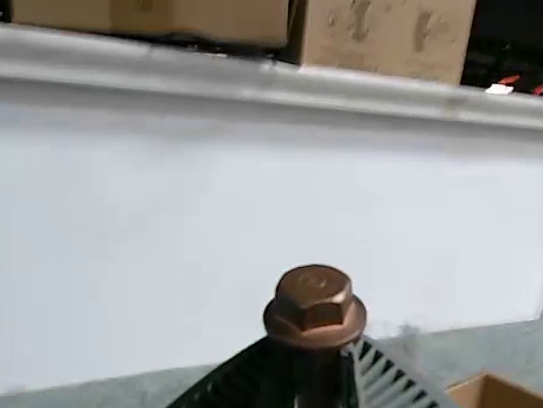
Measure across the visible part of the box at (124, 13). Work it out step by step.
Physical span ≈ 19.0 cm
Edges: (13, 13), (287, 13)
Span in pixels = 287 − 13 = 274 px
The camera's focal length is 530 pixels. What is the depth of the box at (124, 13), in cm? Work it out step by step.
Distance from the camera = focal length × physical span ÷ span in pixels = 530 × 19.0 ÷ 274 = 36.8 cm
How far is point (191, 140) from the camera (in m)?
0.431
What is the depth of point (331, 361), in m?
0.118
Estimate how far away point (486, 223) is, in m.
0.635
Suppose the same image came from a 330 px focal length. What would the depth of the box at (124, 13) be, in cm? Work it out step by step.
Distance from the camera = focal length × physical span ÷ span in pixels = 330 × 19.0 ÷ 274 = 22.9 cm
